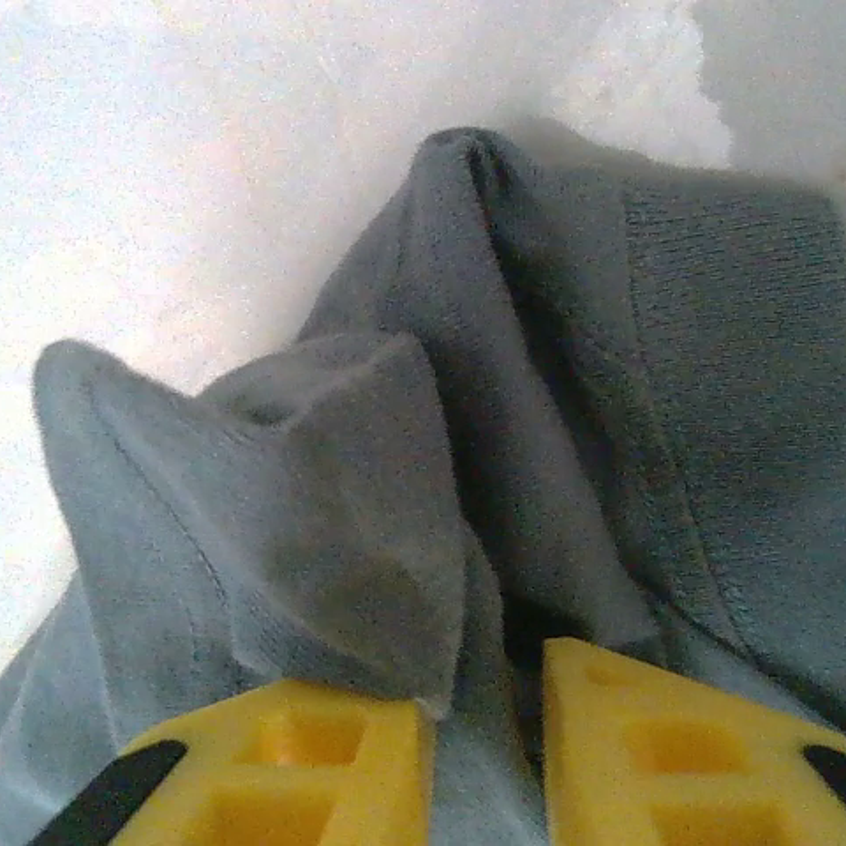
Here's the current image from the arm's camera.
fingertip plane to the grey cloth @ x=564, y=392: 1.5 cm.
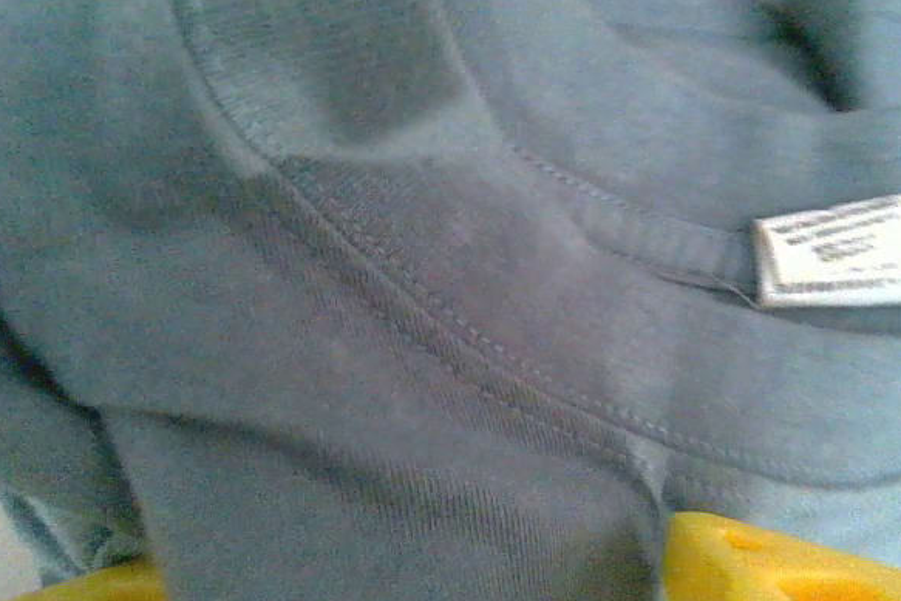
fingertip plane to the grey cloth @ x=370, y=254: 0.6 cm.
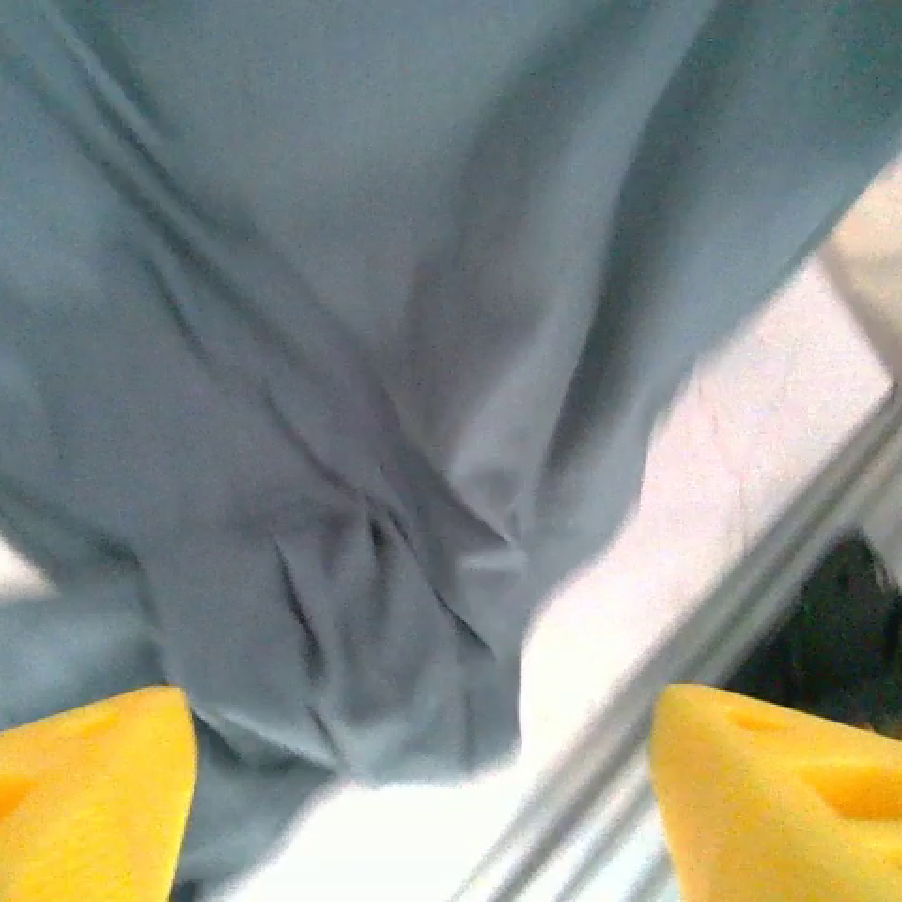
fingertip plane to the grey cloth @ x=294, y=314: 26.8 cm.
